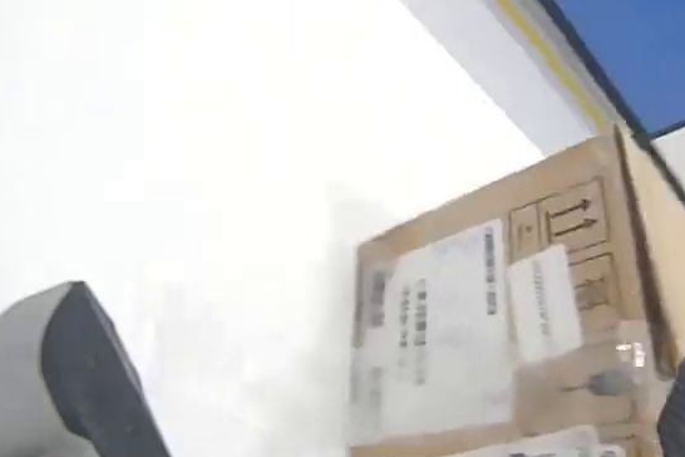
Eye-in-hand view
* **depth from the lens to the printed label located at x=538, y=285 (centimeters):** 26.0
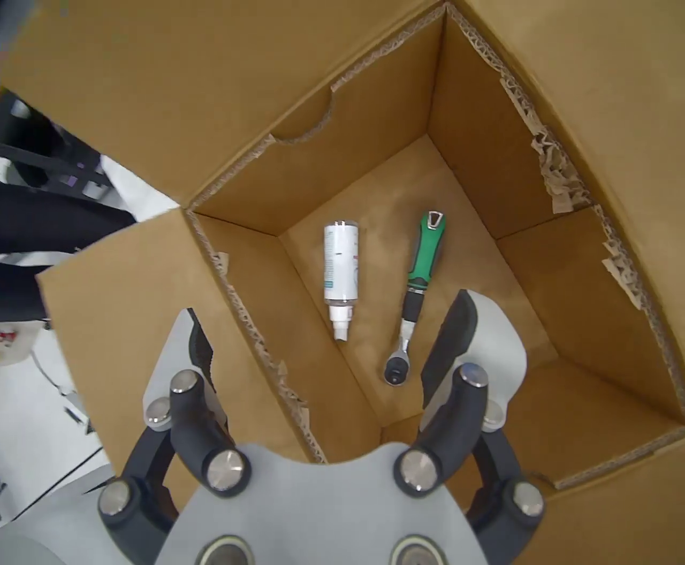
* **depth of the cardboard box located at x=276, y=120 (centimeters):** 18.7
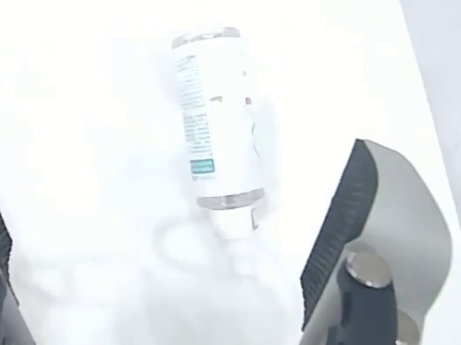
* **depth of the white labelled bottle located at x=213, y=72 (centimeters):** 21.9
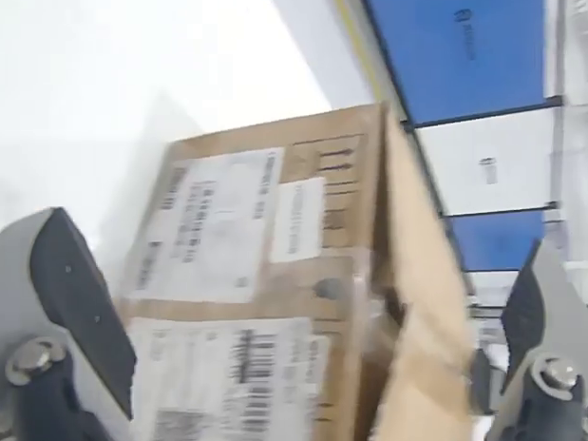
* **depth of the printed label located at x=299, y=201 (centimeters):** 25.9
